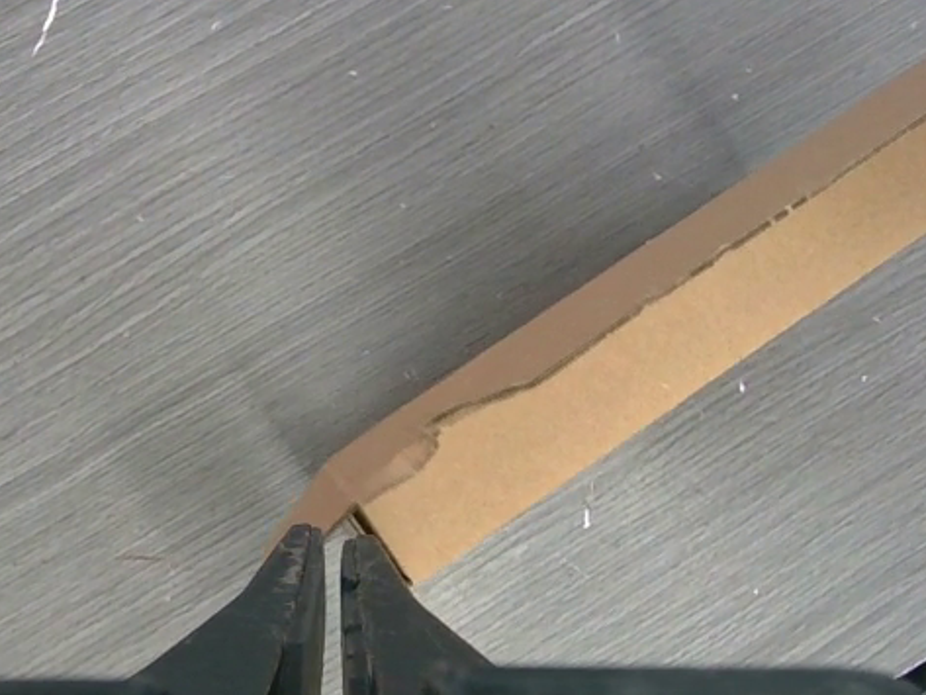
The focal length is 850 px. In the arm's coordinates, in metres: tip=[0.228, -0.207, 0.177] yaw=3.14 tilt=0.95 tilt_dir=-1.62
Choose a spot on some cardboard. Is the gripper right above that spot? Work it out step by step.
Cardboard: pixel (484, 445)
Going straight down, the gripper lands at: (303, 527)
Error right in the image ≈ 0.034 m
Error up in the image ≈ 0.020 m
Image right, in the arm's axes = (cos(yaw), sin(yaw)) = (cos(3.14), sin(3.14)) = (-1.000, 0.002)
Image up, in the arm's axes = (-sin(yaw), cos(yaw)) = (-0.002, -1.000)
Move = error right · image right + error up · image up = 0.034 · (-1.000, 0.002) + 0.020 · (-0.002, -1.000) = (-0.034, -0.020) m
Goal = tip + move = (0.228, -0.207) + (-0.034, -0.020) = (0.194, -0.227) m
Distance to move = √((-0.034)² + (-0.020)²) = 0.039 m
Lined up (within 0.02 m)? 0.039 ≥ 0.02, so no
